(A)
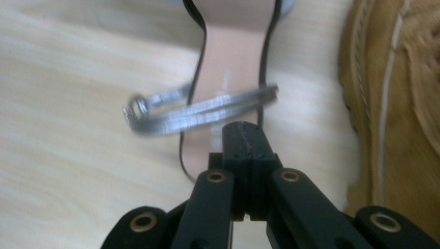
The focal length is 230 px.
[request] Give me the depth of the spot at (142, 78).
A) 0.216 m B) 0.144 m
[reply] A) 0.216 m
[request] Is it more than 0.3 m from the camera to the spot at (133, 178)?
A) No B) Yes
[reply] A) No
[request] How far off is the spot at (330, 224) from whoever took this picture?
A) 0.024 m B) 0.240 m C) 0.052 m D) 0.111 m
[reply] C) 0.052 m
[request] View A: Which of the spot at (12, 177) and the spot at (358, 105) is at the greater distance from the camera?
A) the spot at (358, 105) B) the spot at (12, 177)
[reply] B) the spot at (12, 177)
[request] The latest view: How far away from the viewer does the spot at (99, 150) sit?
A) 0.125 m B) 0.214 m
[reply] B) 0.214 m
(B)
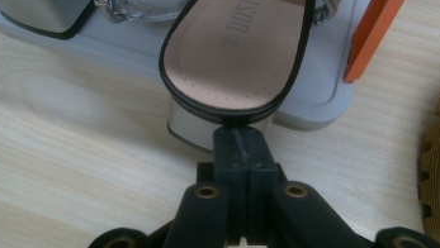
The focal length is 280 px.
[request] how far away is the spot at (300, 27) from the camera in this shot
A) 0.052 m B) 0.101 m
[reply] B) 0.101 m
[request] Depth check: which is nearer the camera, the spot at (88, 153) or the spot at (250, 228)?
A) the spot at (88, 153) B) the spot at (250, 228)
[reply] B) the spot at (250, 228)
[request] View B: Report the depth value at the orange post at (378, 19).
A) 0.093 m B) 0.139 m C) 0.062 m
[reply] B) 0.139 m
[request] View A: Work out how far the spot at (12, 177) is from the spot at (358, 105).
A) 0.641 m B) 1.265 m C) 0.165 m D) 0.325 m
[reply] D) 0.325 m
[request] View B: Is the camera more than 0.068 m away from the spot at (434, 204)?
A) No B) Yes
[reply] B) Yes
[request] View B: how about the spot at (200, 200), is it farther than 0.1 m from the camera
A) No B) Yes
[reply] A) No
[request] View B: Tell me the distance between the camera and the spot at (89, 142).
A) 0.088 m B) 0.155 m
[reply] B) 0.155 m
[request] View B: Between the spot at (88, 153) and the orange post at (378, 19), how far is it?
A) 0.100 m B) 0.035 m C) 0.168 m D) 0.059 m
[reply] C) 0.168 m
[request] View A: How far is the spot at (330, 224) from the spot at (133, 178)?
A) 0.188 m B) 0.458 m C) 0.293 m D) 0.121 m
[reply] A) 0.188 m
